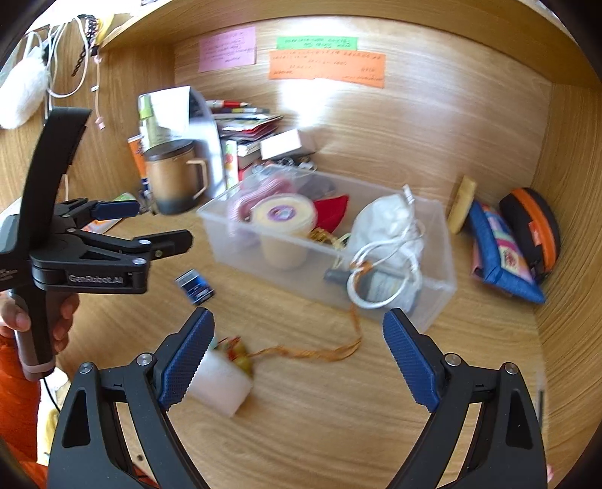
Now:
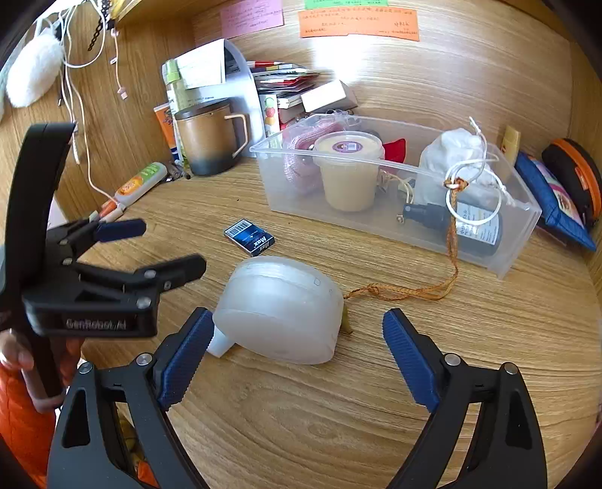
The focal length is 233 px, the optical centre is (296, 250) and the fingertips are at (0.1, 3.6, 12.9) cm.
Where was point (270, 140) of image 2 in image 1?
[216, 202]
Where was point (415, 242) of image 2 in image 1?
[336, 302]
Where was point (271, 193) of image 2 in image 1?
[216, 248]
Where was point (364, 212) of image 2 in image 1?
[295, 270]
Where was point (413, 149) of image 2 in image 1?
[354, 207]
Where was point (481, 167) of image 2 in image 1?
[397, 245]
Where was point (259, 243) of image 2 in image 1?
[201, 295]
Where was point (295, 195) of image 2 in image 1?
[238, 249]
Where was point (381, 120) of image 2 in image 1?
[329, 175]
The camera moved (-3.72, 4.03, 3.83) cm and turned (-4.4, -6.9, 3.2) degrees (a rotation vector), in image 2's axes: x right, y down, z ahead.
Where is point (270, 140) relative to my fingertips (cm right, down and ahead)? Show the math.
Match in image 1: (216, 202)
Lens distortion: too large to triangulate
Depth by eye: about 21.9 cm
Right of the camera: about -2.7 cm
Down from the camera: about -11.3 cm
From the fingertips = (right, down, depth) - fingertips = (-2.7, -11.3, 21.9) - (0.1, 3.6, 12.9) = (-2.8, -14.9, 9.0) cm
Between the fingers? no
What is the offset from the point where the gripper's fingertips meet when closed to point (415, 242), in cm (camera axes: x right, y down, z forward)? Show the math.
Match in image 1: (336, 302)
Lens distortion: too large to triangulate
Depth by eye: about 18.6 cm
Right of the camera: about 10.4 cm
Down from the camera: about -0.7 cm
From the fingertips = (right, down, depth) - fingertips = (10.4, -0.7, 18.6) - (0.1, 3.6, 12.9) = (10.3, -4.3, 5.7) cm
Between the fingers? no
